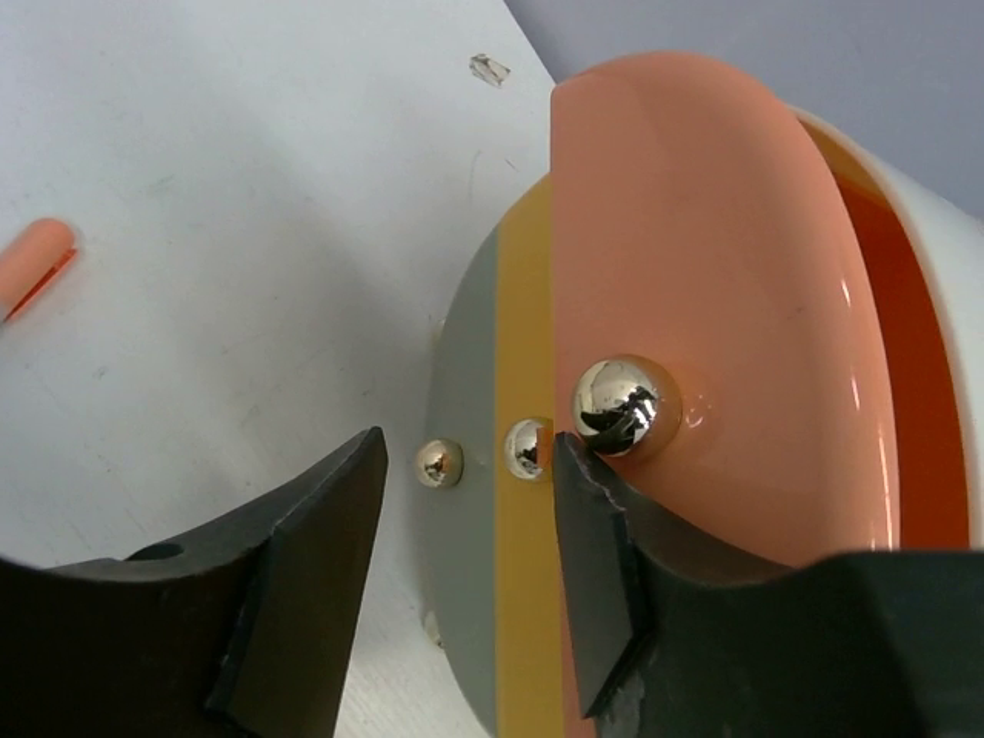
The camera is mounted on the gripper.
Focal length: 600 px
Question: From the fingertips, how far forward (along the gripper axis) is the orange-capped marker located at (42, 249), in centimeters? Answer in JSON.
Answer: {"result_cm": 10.9}

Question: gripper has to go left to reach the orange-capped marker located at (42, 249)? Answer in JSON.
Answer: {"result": true}

